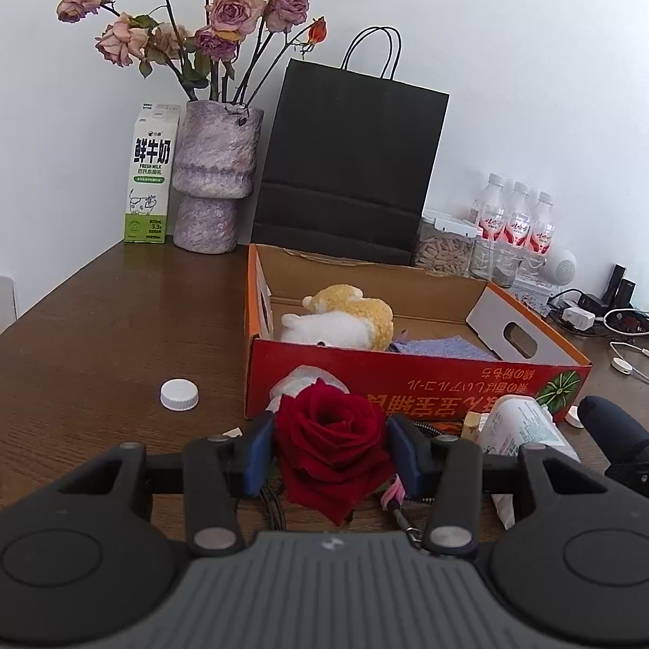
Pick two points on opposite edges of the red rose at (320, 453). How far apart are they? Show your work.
Actual size ≈ 3.7 cm
Opposite edges: (279, 461), (385, 441)
Size in pixels = √((385 − 279)² + (461 − 441)²) = 108 px
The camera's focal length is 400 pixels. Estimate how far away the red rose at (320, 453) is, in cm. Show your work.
Distance = focal length × actual size ÷ size in pixels = 400 × 3.7 ÷ 108 = 13.7 cm
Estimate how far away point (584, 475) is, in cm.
7.5
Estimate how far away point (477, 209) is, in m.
0.689
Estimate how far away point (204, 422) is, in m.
0.279
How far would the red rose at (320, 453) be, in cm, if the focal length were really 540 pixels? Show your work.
Distance = focal length × actual size ÷ size in pixels = 540 × 3.7 ÷ 108 = 18.5 cm
